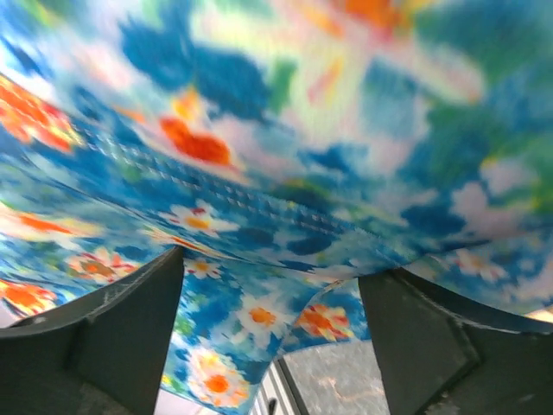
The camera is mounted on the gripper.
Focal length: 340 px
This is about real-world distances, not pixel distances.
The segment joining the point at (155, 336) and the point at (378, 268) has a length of eight centimetres.
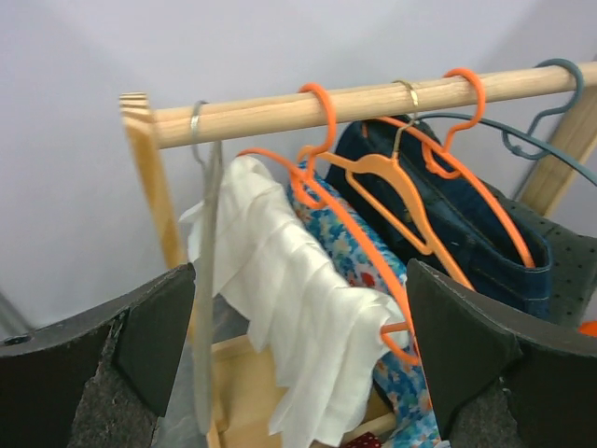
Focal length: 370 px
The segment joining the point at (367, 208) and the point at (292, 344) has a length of twenty-one centimetres.
